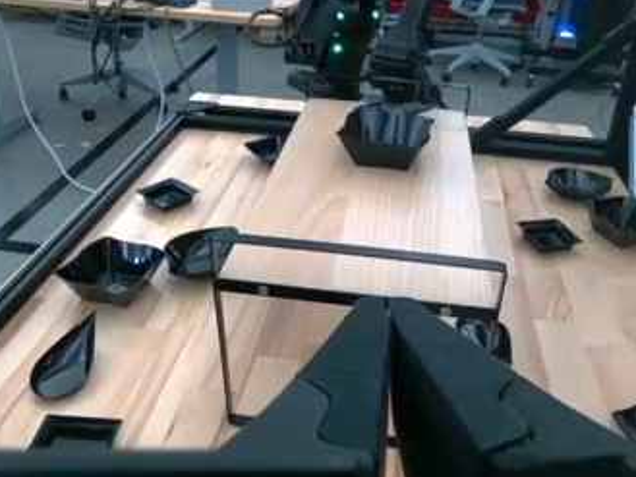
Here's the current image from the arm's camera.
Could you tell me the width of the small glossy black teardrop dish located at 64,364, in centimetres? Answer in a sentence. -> The physical width of the small glossy black teardrop dish located at 64,364 comes out to 6.4 cm.
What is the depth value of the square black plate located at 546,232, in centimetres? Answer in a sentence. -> The estimated depth of the square black plate located at 546,232 from the camera is 79.9 cm.
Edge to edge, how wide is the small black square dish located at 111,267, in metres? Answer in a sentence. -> The breadth of the small black square dish located at 111,267 is about 0.084 m.
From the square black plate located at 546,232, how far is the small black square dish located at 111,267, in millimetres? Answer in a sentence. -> The distance separating the square black plate located at 546,232 and the small black square dish located at 111,267 is roughly 526 mm.
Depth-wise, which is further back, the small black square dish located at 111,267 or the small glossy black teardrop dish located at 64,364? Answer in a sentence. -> Given the small black square dish located at 111,267 and the small glossy black teardrop dish located at 64,364, the farther one from the lens is the small black square dish.
